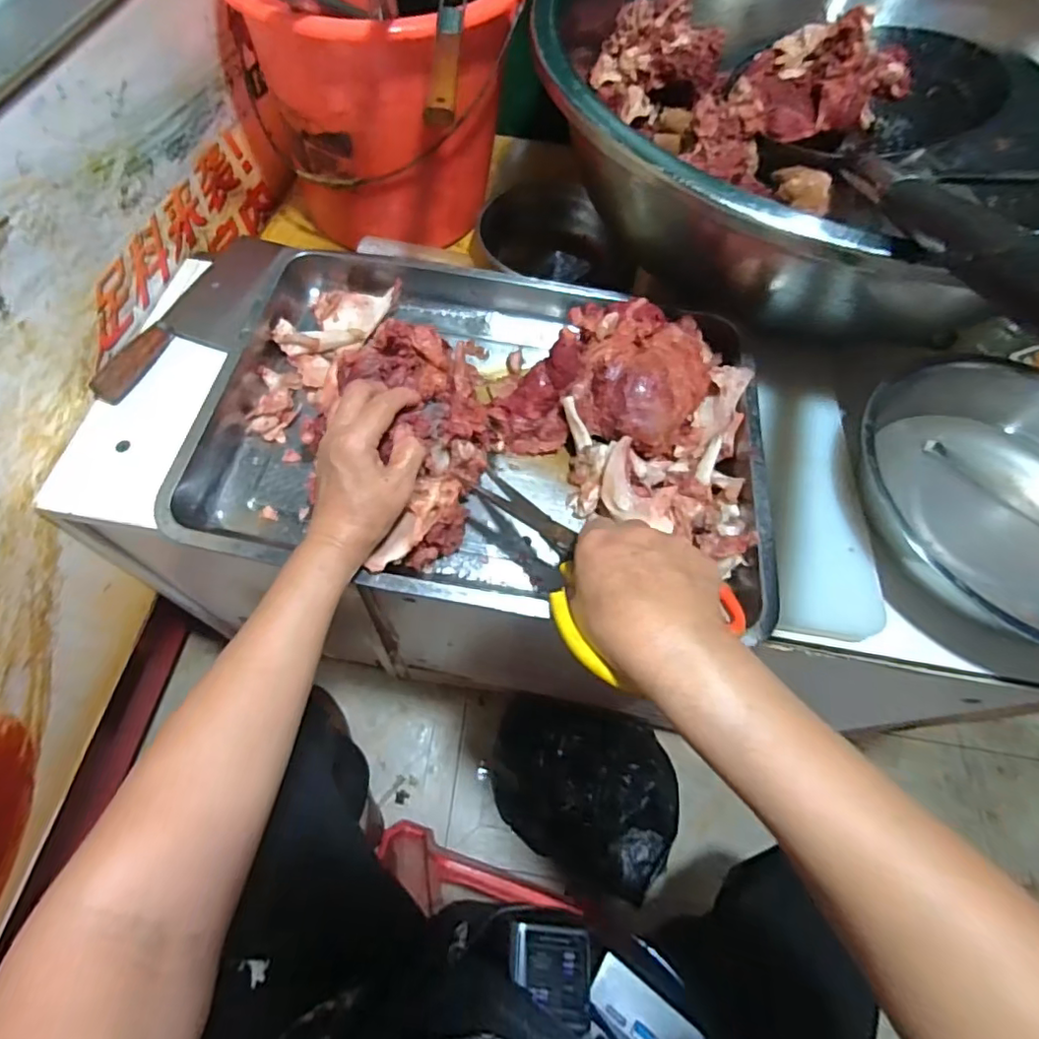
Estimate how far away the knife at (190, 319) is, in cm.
62.8
